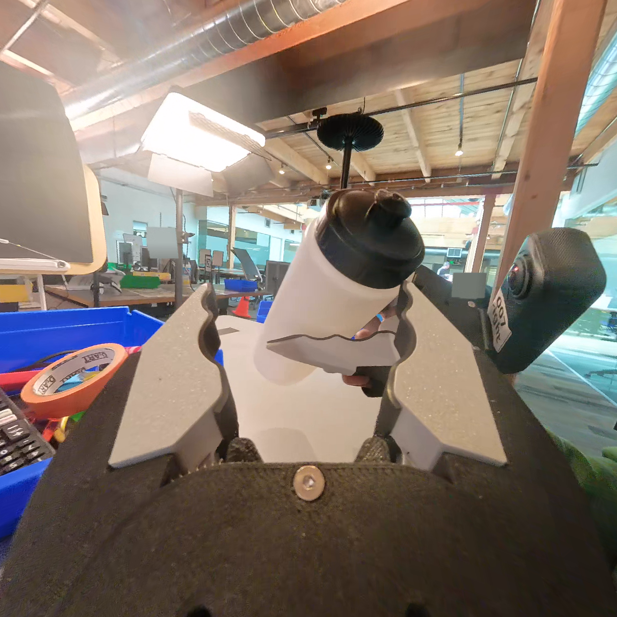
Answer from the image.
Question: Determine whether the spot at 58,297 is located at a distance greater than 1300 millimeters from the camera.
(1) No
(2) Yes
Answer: 2

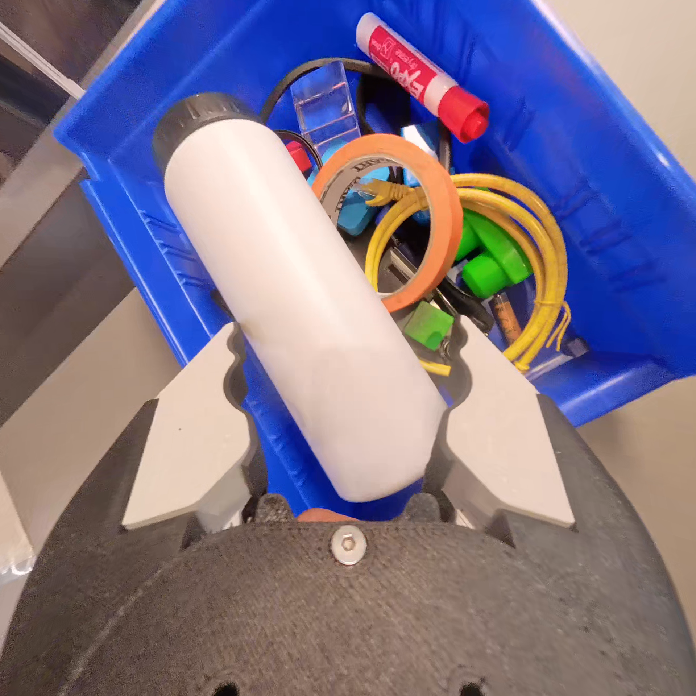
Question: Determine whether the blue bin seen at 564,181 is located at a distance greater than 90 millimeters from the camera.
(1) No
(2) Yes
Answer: 2

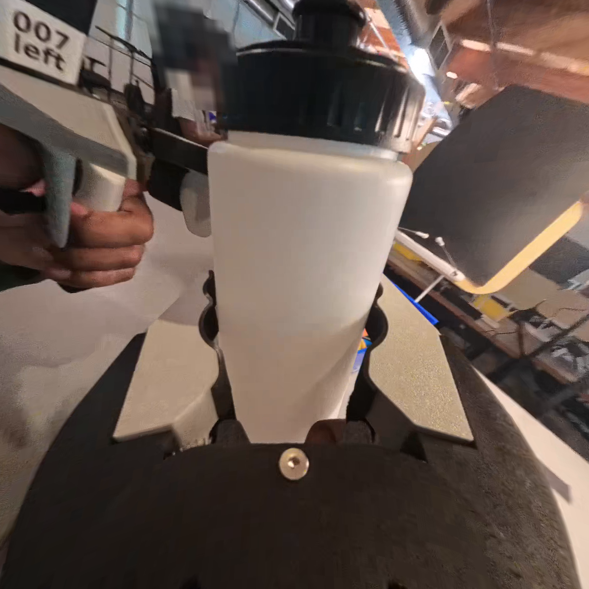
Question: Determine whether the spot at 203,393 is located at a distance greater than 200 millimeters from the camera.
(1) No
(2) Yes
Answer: 1

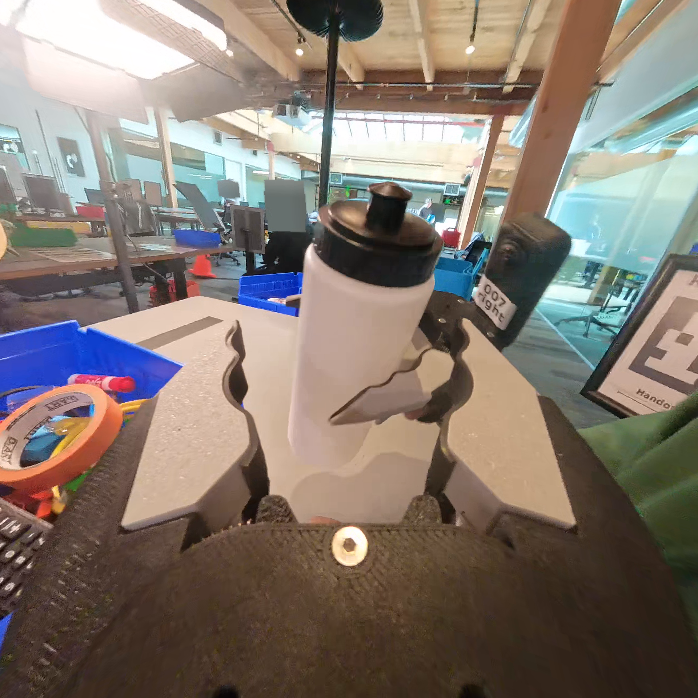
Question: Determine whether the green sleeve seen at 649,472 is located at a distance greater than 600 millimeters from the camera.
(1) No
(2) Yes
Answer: 1

